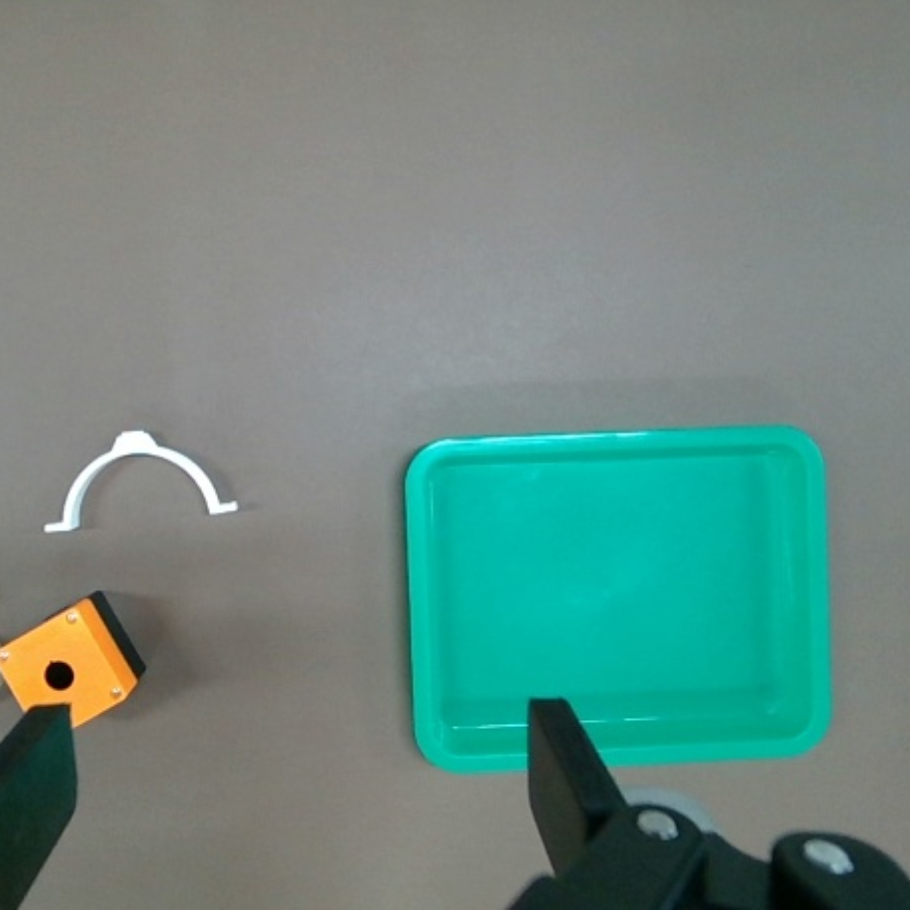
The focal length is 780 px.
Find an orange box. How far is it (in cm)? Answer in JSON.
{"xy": [78, 659], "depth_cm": 56.2}
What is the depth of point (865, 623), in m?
0.635
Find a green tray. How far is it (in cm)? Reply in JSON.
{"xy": [633, 575], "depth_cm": 63.1}
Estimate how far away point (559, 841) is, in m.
0.126
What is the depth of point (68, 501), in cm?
60.4
